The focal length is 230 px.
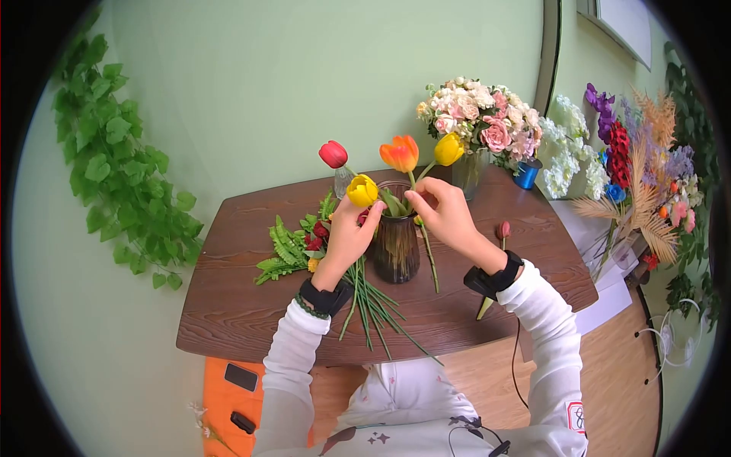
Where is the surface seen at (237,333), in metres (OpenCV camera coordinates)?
(-0.316, 0.224, 0.463)

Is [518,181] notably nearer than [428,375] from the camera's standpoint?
No

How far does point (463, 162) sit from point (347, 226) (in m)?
0.405

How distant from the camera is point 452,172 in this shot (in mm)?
622

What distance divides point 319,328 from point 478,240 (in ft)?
0.859

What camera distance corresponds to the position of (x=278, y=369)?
0.980 ft

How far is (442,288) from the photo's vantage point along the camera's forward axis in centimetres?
48.8

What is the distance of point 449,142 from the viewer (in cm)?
29.2

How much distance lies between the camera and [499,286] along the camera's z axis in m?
0.281

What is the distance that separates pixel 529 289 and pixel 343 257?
0.874ft

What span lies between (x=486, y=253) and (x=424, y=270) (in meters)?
0.245

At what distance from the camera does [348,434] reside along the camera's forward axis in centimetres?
24.3

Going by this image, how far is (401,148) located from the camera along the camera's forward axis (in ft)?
0.811

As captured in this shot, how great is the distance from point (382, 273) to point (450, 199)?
0.258 metres

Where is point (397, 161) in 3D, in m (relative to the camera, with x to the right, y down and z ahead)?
(0.031, -0.089, 0.257)

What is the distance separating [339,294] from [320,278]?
57mm

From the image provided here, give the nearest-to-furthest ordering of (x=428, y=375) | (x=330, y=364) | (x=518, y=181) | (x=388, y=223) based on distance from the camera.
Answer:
(x=388, y=223), (x=330, y=364), (x=428, y=375), (x=518, y=181)

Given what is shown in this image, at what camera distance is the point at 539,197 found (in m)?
0.640

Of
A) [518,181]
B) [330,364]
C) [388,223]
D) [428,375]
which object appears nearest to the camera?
[388,223]

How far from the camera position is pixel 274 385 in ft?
0.931

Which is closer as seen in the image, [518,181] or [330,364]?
[330,364]

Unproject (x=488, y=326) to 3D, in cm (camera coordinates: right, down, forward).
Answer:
(24.9, 18.4, 42.4)
